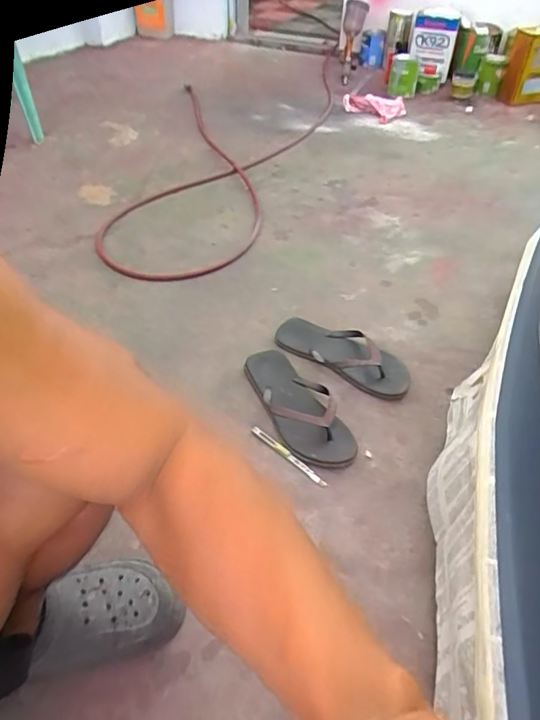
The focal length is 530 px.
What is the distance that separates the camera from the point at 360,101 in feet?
5.818

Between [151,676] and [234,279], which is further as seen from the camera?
[234,279]

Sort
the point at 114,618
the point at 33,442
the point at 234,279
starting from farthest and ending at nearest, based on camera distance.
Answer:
the point at 234,279
the point at 114,618
the point at 33,442

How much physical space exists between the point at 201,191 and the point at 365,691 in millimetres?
1335

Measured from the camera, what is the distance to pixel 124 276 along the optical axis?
3.845 ft

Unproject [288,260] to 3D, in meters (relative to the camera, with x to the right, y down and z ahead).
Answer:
(0.042, -0.222, 1.188)

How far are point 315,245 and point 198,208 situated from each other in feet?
1.154

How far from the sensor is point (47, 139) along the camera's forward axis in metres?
1.662

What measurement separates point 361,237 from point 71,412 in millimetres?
1089

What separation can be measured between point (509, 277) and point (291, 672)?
3.346ft

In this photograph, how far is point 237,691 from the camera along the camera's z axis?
1.977 ft

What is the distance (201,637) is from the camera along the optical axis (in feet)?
2.117

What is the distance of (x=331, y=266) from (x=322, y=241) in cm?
9.6

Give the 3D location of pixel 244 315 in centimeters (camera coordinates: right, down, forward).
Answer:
(-5.2, -9.2, 108.1)

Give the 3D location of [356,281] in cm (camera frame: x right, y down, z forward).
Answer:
(19.1, -17.3, 116.4)

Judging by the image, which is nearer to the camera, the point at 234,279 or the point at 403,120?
the point at 234,279

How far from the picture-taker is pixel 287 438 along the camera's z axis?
824 mm

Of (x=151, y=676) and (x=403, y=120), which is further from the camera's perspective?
(x=403, y=120)

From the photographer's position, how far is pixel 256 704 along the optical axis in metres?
0.594

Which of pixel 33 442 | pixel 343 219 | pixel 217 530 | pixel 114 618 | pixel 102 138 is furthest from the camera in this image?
pixel 102 138

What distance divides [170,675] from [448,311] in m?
0.778

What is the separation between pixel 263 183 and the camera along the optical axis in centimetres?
149.7

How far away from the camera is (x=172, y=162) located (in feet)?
5.116
